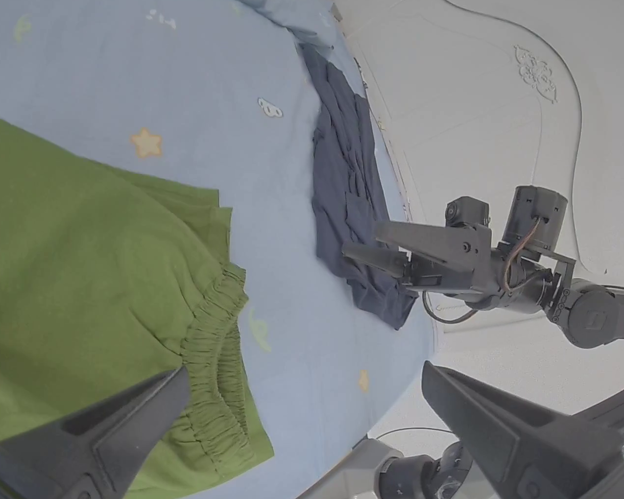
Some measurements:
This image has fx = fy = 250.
the surface at column 395, row 393 distance to camera = 454 mm.
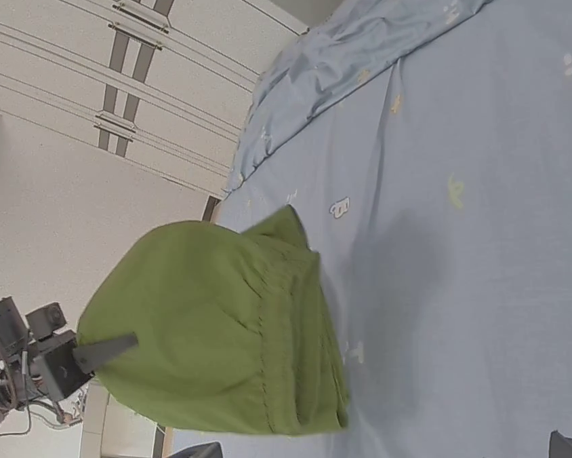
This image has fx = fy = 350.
the surface at column 117, row 423 distance to camera = 2870 mm.
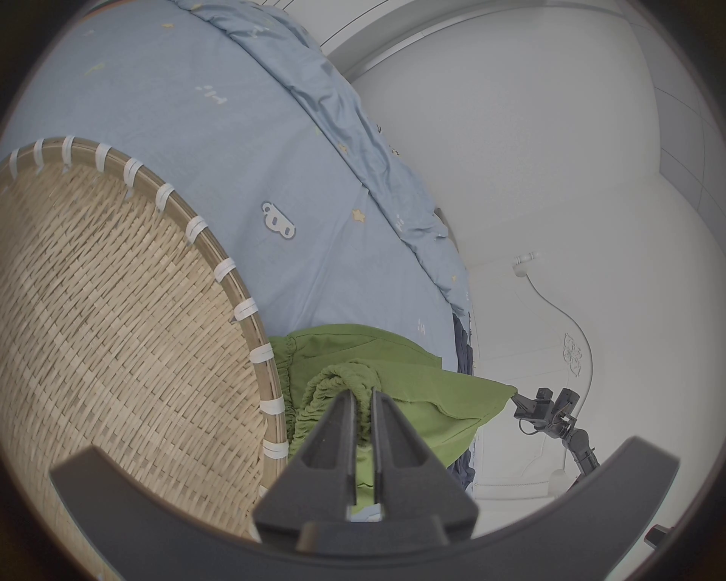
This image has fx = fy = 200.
the surface at column 254, row 126 distance to camera = 206 mm.
